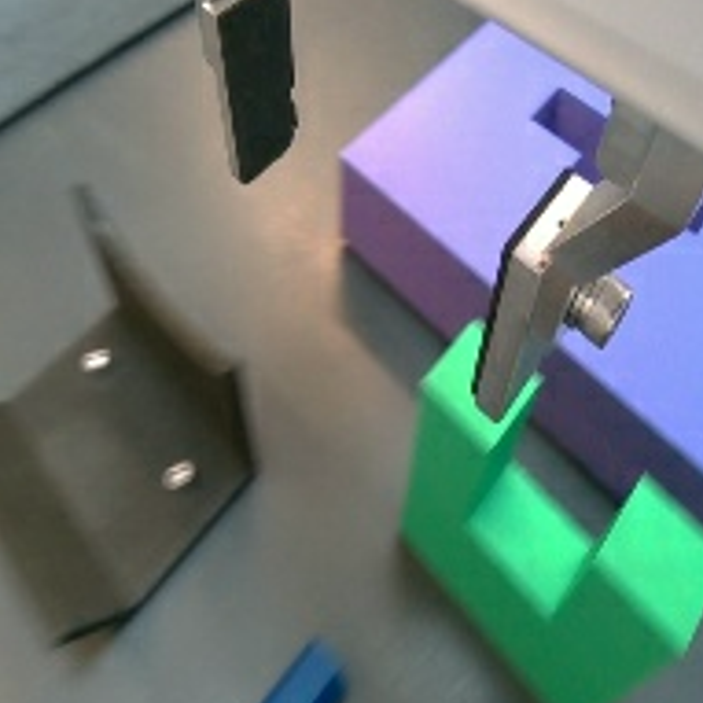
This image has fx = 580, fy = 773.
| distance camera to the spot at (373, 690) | 251 millimetres. |
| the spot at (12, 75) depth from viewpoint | 416 millimetres. |
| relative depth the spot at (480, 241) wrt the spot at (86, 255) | -62 millimetres. |
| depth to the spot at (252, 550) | 278 millimetres. |
